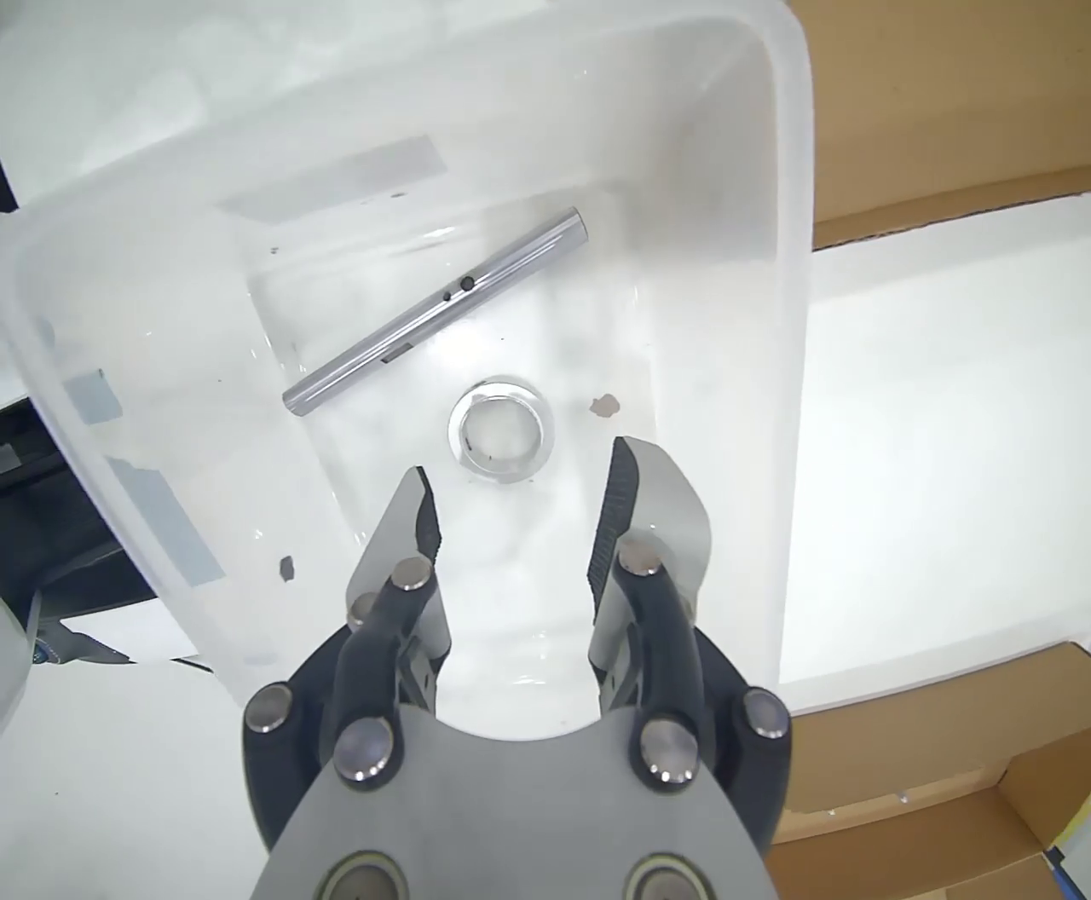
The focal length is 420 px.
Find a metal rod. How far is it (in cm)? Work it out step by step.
Position in the image: (440, 311)
Edge pixels: (285, 405), (582, 221)
Apparent span = sqrt((582 - 285)**2 + (405 - 221)**2) = 349 px
Physical span ~ 16.1 cm
Distance = focal length * physical span / apparent span = 420 * 16.1 / 349 = 19.4 cm
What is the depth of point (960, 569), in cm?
24.1
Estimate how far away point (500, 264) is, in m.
0.17
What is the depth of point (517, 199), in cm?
17.2
